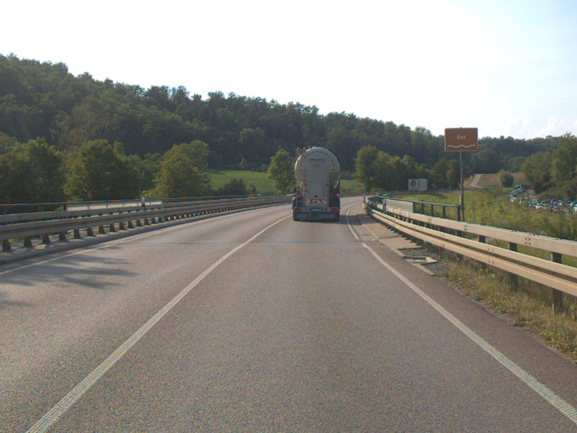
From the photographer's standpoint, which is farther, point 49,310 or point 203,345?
point 49,310

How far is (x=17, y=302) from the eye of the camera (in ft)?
33.5

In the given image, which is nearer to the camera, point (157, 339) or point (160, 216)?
point (157, 339)

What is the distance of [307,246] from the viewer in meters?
21.0

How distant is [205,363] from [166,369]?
36cm

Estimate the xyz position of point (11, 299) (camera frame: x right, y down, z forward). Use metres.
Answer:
(-3.77, 1.07, 10.45)

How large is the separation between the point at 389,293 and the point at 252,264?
484cm

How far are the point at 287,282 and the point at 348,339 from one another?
4854 mm

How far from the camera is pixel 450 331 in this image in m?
8.39

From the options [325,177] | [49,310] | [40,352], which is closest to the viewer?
[40,352]

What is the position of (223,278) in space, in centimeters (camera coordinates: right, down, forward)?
(-111, 101, 1319)

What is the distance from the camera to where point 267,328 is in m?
8.53

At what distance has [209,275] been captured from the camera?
1364 centimetres

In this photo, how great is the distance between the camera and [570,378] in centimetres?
634

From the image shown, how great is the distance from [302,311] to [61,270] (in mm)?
6284

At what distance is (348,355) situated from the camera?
711 cm

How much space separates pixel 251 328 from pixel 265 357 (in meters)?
1.48

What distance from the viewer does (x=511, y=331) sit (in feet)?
27.5

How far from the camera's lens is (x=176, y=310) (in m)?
9.66

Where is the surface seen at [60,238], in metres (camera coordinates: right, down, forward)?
(-6.49, 0.59, 21.81)

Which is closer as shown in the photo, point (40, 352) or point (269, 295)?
point (40, 352)

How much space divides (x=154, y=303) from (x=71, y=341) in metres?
2.52

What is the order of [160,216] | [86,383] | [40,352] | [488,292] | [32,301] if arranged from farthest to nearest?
[160,216]
[488,292]
[32,301]
[40,352]
[86,383]
